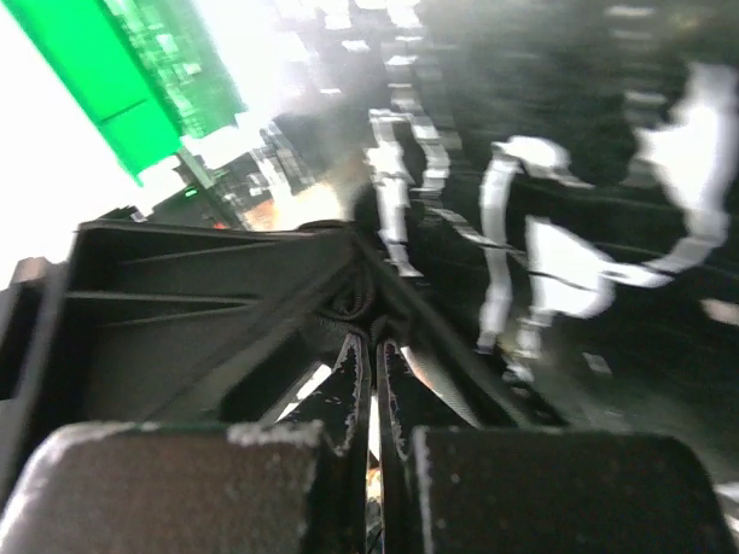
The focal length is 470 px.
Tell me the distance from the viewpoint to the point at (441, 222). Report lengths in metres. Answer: 0.094 m.
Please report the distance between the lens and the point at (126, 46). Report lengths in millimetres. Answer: 386 mm.
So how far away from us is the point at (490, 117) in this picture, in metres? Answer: 0.063 m.
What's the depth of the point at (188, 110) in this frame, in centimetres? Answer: 30.2 cm.
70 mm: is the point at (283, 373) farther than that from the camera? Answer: Yes.
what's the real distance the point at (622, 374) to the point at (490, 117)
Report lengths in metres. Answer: 0.044 m.
